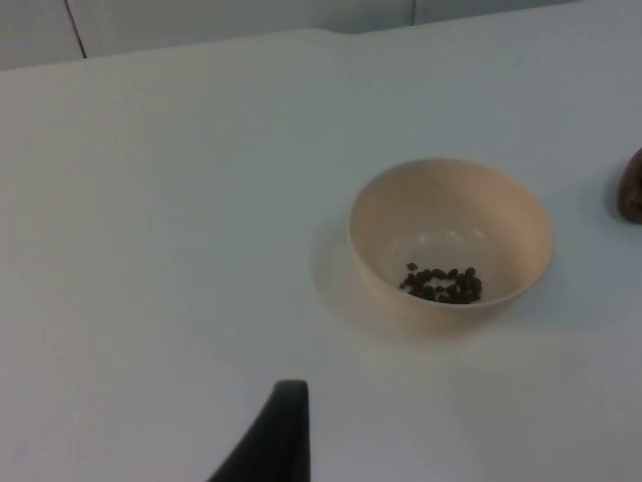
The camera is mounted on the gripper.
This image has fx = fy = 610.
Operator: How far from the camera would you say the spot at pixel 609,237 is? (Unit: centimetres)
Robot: The spot at pixel 609,237 sits about 53 cm away.
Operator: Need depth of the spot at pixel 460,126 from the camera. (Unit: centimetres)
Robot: Maybe 63 cm.
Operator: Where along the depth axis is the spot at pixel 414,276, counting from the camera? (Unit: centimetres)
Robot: 50 cm, roughly.
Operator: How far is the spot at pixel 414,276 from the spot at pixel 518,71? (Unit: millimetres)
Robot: Roughly 325 mm in a straight line.
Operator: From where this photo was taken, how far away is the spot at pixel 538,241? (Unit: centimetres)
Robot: It's 45 cm away.
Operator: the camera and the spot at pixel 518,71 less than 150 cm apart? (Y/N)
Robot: Y
